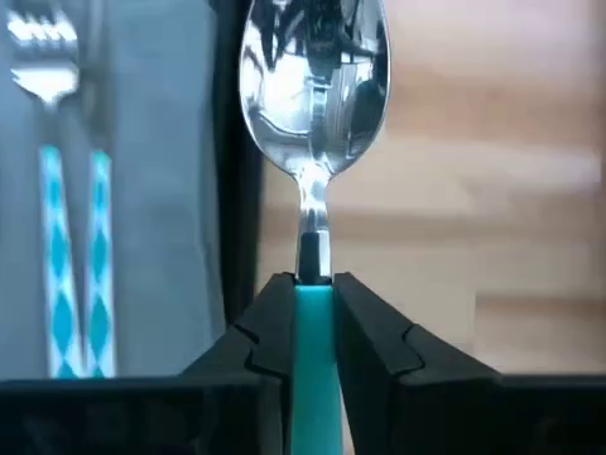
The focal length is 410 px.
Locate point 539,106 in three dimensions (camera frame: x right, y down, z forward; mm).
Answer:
(141, -72, 250)

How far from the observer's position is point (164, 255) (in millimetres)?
208

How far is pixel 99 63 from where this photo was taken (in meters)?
0.210

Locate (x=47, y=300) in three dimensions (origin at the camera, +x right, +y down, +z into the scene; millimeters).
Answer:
(-128, 36, 199)

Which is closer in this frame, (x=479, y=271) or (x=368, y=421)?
(x=368, y=421)

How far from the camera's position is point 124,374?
0.199 m

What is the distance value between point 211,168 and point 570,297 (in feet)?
0.709

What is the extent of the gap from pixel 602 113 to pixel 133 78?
27.4 centimetres

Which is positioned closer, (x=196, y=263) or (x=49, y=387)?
(x=49, y=387)

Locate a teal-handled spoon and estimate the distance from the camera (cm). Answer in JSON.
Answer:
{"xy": [313, 82], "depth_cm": 11.0}

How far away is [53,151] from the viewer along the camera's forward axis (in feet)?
0.670

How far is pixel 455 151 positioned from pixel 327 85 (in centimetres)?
15.4

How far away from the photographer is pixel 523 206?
0.244 metres

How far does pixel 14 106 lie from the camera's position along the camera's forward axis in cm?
20.5

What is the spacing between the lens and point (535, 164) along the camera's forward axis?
247 millimetres

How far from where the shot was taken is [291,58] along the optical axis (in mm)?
110

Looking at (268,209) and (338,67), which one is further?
(268,209)

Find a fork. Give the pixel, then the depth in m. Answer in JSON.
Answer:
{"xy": [41, 76], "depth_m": 0.205}

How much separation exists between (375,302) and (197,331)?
0.474 ft
